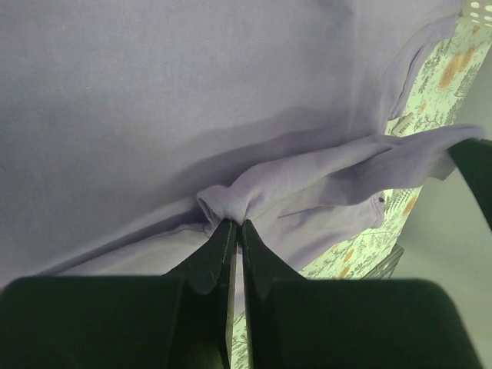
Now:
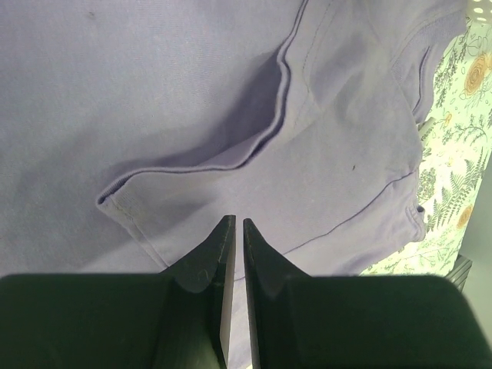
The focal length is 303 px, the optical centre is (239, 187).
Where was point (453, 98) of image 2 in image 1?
[431, 89]
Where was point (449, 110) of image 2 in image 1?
[425, 99]
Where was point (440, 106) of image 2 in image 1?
[421, 92]
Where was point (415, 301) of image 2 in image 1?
on the gripper
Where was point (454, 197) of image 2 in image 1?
hidden
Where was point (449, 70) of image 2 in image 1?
[435, 60]
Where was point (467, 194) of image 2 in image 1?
hidden
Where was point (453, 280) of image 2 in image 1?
[387, 264]
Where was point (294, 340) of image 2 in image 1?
on the gripper
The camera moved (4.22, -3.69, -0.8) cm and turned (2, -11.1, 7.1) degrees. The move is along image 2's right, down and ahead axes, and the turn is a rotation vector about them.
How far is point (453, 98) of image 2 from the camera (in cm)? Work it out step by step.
Same point in image 1: (431, 89)
Lens distortion: small
Corrected for the turn = (431, 89) rotated by (-2, 11.1, -7.1) degrees = (506, 56)
Shift in x = 506 − 453 = 53 px
Pixels from centre = 506 − 239 = 267 px
Depth = (focal length × move right − pixels from centre × move ahead) / shift = (303 × 4.22 − 267 × (-0.8)) / 53 = (1278.66 − (-213.6)) / 53 = 1492.26 / 53 = 28.2 cm
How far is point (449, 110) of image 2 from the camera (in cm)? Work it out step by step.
Same point in image 1: (425, 99)
Lens distortion: small
Corrected for the turn = (425, 99) rotated by (-2, 11.1, -7.1) degrees = (500, 69)
Shift in x = 500 − 449 = 51 px
Pixels from centre = 500 − 239 = 261 px
Depth = (focal length × move right − pixels from centre × move ahead) / shift = (303 × 4.22 − 261 × (-0.8)) / 51 = (1278.66 − (-208.8)) / 51 = 1487.46 / 51 = 29.2 cm
